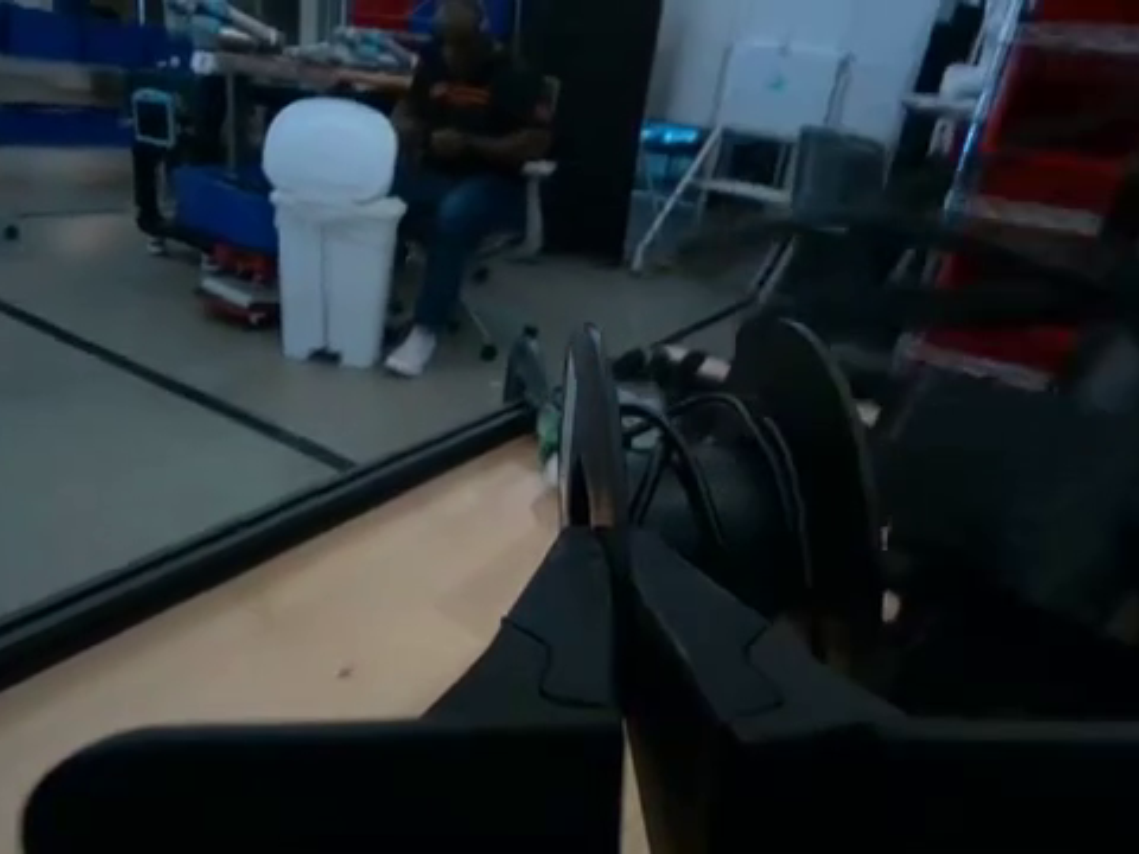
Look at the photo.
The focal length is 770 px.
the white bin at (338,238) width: 0.39 m.
